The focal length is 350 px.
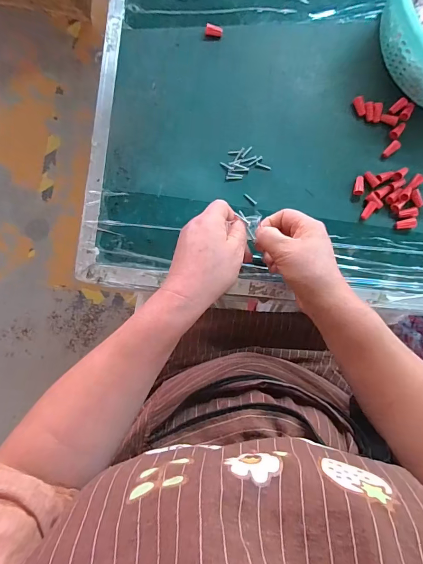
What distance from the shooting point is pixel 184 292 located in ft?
1.02

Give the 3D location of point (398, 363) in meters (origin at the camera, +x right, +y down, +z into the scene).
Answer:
(0.166, 0.072, 0.311)

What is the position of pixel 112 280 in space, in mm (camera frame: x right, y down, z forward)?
(-124, -2, 439)

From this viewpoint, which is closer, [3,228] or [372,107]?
[372,107]

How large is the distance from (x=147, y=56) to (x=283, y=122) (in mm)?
203

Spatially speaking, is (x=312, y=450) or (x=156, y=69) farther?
(x=156, y=69)

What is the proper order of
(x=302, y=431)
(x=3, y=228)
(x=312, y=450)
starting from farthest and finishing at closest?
(x=3, y=228) → (x=302, y=431) → (x=312, y=450)

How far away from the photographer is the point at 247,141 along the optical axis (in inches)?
17.94

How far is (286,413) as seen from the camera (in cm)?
30.1

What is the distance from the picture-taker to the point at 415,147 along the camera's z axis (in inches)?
18.07

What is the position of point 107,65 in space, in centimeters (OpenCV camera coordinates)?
(-13.9, -28.9, 46.7)

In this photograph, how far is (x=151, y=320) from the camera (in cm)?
30.0

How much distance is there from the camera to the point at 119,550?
0.17 m

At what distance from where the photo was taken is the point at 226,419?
30.1cm

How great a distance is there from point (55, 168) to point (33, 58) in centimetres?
41.8

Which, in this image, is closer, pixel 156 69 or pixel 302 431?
pixel 302 431

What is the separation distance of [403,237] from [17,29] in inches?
59.28

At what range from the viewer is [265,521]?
0.18m

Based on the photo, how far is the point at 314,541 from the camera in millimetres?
169

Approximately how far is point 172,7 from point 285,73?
180 mm

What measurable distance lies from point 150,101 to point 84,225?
0.19m

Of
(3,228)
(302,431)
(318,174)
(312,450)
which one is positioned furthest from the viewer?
(3,228)

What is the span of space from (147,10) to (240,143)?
0.23m
